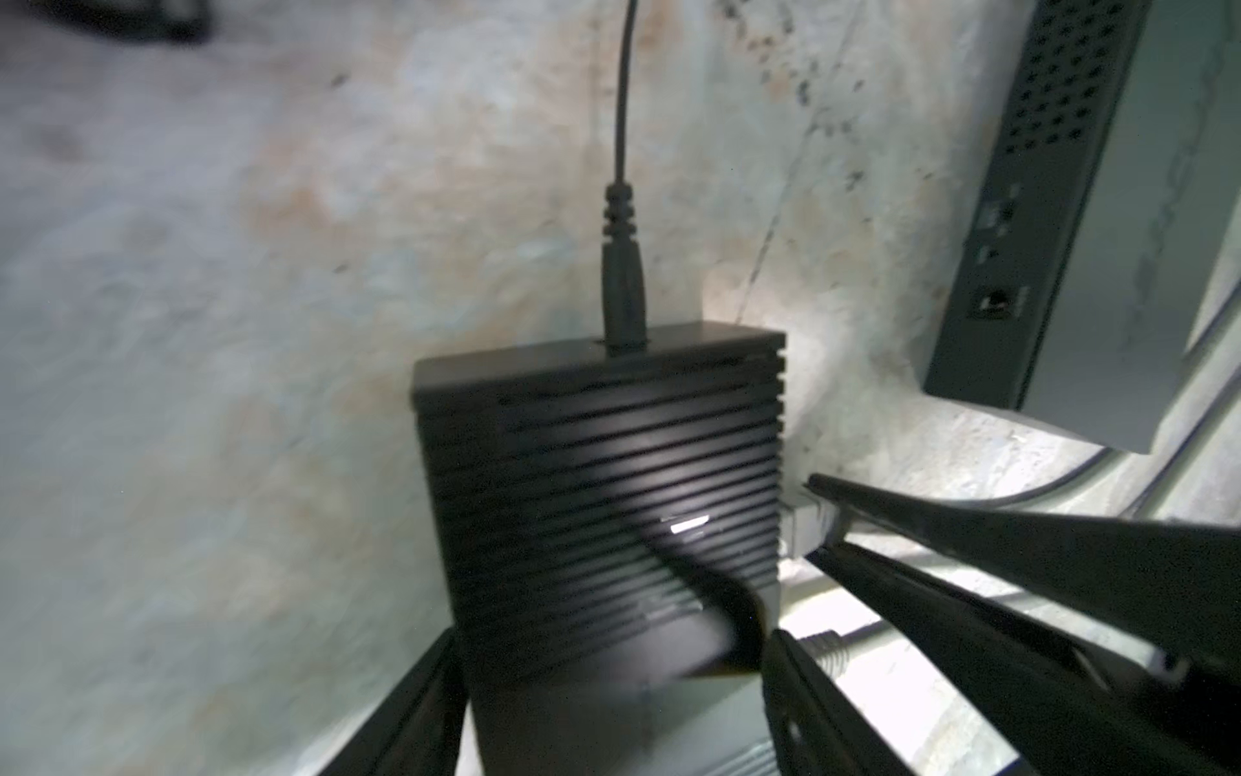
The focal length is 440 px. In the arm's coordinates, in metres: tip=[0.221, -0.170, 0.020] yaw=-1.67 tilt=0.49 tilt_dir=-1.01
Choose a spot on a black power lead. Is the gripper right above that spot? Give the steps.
Black power lead: pixel (622, 254)
Where the gripper would land: (607, 651)
Gap right in the picture ≈ 0.001 m
Gap up in the picture ≈ 0.077 m
Picture right, in the arm's axes = (cos(yaw), sin(yaw)) = (cos(-1.67), sin(-1.67)) = (-0.099, -0.995)
Picture up, in the arm's axes = (-sin(yaw), cos(yaw)) = (0.995, -0.099)
Move = gap right * picture right + gap up * picture up = 0.001 * (-0.099, -0.995) + 0.077 * (0.995, -0.099) = (0.077, -0.009) m
New position = tip + move = (0.221, -0.170) + (0.077, -0.009) = (0.298, -0.179) m
Length of the move = sqrt(0.077^2 + (-0.009)^2) = 0.078 m
Lined up (within 0.02 m)? 0.078 >= 0.02, so no
